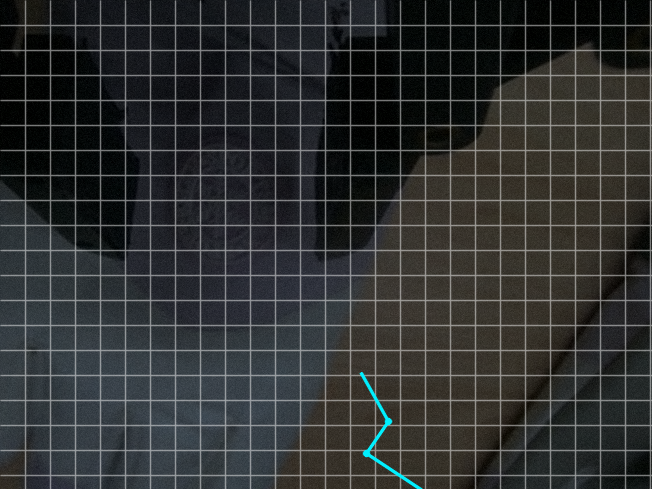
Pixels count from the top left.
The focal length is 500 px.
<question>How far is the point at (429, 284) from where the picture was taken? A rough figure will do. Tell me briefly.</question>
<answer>About 7 inches.</answer>
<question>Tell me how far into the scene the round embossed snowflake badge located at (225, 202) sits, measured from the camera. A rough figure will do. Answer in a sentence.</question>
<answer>The round embossed snowflake badge located at (225, 202) sits about 4 inches away.</answer>
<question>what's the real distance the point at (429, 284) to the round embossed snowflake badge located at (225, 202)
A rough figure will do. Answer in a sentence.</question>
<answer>It comes to 4 inches.</answer>
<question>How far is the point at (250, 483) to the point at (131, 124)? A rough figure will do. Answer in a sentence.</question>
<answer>I get 5 inches.</answer>
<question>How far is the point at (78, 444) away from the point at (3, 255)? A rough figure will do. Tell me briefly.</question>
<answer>roughly 2 inches</answer>
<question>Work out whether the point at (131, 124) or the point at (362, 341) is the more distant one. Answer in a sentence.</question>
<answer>That would be the point at (362, 341).</answer>
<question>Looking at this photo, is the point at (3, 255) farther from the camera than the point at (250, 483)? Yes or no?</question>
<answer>no</answer>
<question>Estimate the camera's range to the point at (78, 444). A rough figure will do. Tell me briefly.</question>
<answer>About 5 inches from the camera.</answer>
